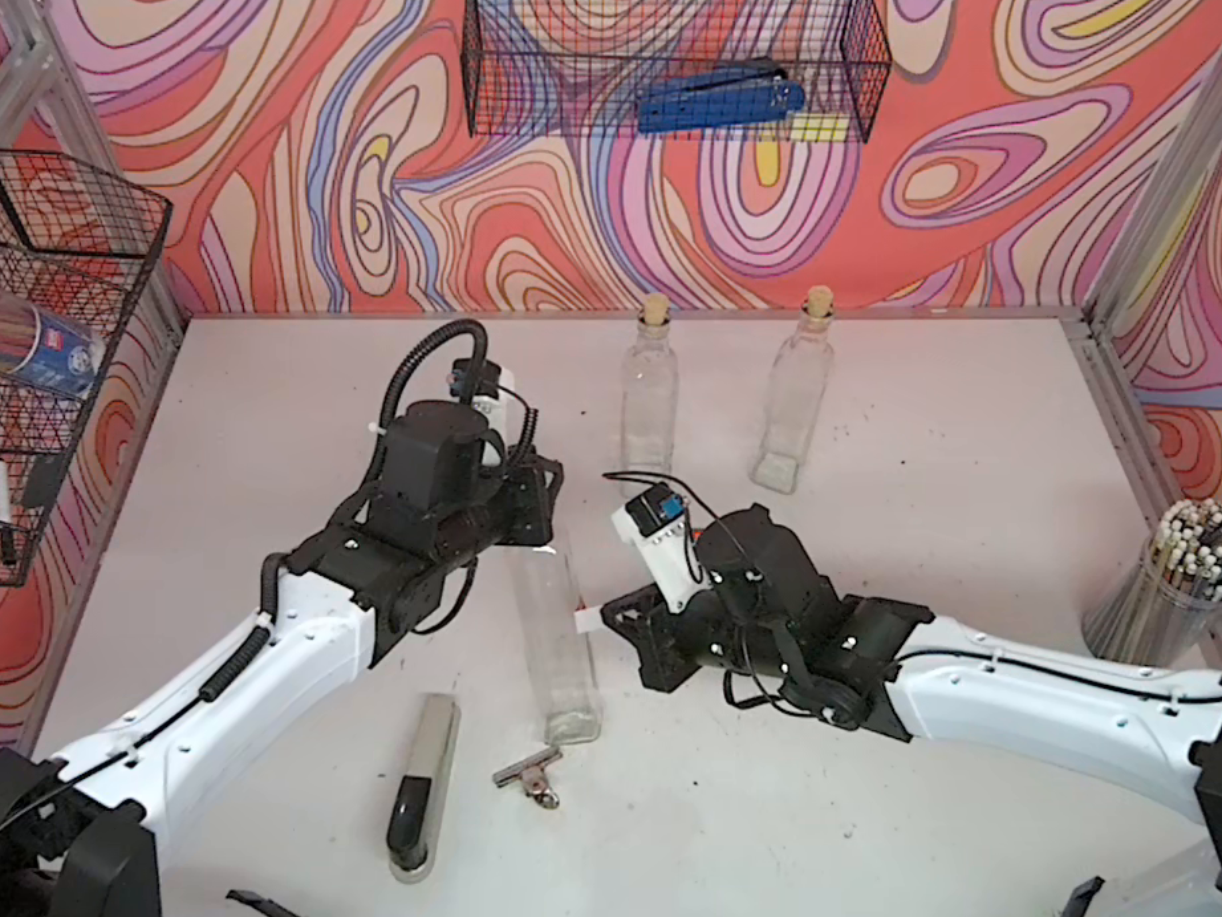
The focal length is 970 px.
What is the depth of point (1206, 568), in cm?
79.6
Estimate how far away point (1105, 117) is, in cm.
106.1
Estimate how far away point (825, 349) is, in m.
0.928
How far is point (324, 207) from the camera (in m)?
1.142
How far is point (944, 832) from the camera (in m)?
0.843
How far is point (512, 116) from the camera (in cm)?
105.3
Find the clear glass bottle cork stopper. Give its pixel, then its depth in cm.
(649, 352), 90.2 cm
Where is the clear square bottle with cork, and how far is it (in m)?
(800, 390), 0.939 m
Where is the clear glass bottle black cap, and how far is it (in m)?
(540, 595), 0.830 m
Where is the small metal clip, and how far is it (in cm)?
(531, 773), 85.8 cm
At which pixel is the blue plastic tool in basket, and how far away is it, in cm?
(752, 97), 91.6 cm
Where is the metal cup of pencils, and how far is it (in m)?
(1172, 600), 0.836 m
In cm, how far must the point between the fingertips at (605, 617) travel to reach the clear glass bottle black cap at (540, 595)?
5.9
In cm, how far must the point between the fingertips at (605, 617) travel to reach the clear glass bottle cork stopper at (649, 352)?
24.6
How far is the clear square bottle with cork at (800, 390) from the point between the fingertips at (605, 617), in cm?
29.4
